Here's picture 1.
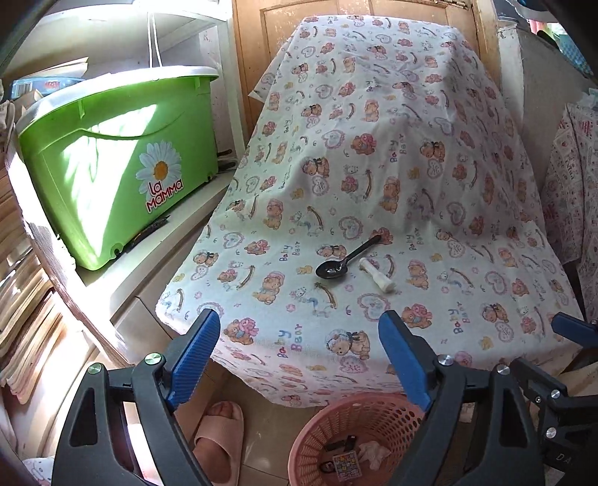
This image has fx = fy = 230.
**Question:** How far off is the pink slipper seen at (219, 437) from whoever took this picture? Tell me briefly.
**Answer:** 35.4 cm from the camera.

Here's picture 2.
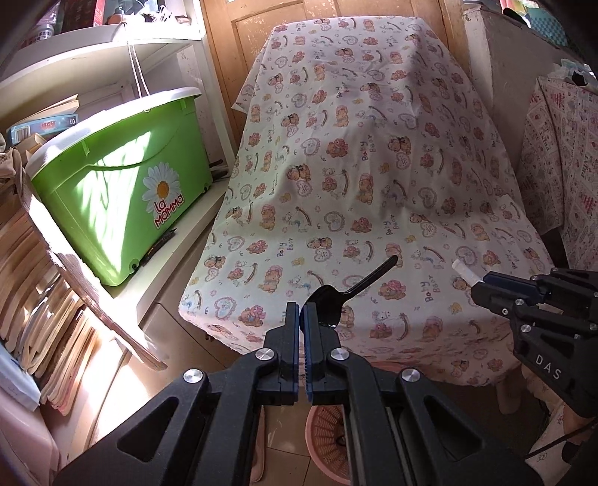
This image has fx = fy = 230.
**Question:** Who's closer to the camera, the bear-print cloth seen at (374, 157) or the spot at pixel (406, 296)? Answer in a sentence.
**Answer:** It looks like the spot at pixel (406, 296) is nearer.

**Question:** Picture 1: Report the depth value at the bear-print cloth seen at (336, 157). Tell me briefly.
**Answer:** Somewhere near 28.6 cm.

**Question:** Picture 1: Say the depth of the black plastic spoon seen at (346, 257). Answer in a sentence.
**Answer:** Its depth is about 26.3 cm.

